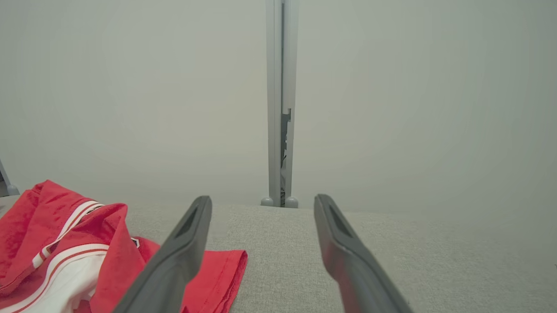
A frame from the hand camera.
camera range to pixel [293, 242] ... 13.7 inches
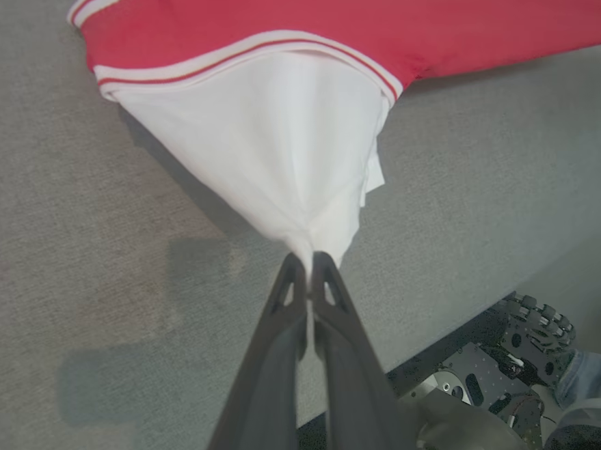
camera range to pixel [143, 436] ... 7.6 inches
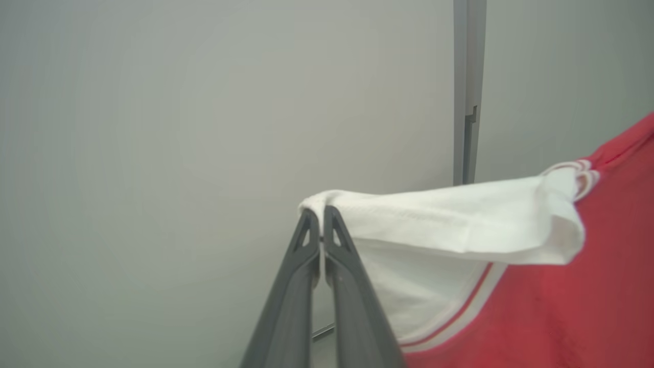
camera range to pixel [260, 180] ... 12.3 inches
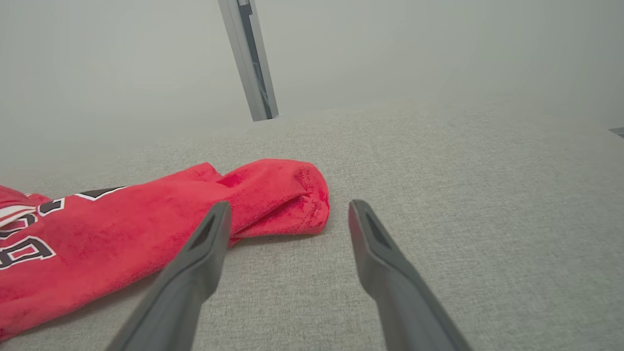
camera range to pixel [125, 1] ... 21.8 inches
